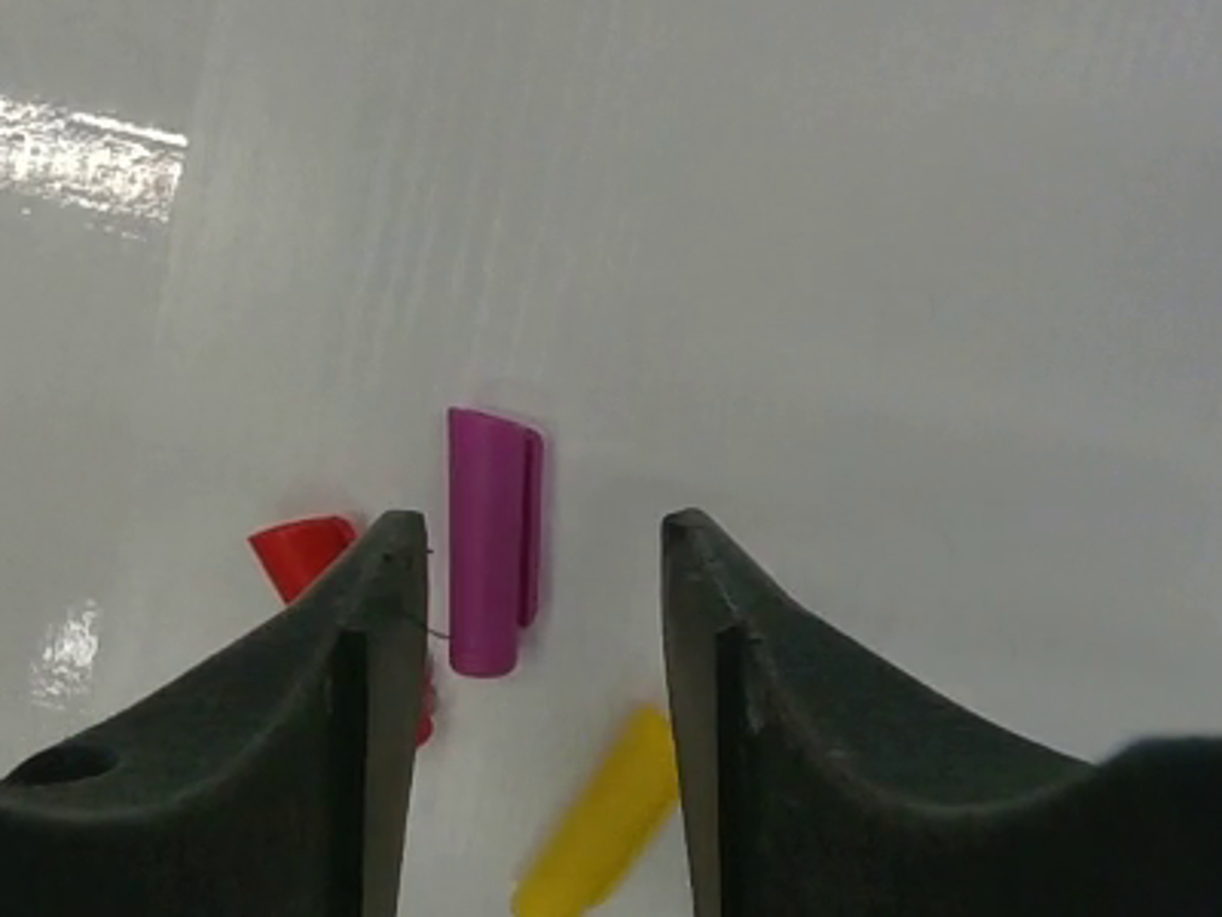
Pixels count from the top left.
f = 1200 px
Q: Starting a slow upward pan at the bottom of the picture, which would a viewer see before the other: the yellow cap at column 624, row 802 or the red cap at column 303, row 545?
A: The yellow cap.
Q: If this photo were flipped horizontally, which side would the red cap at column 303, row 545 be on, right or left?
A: Right.
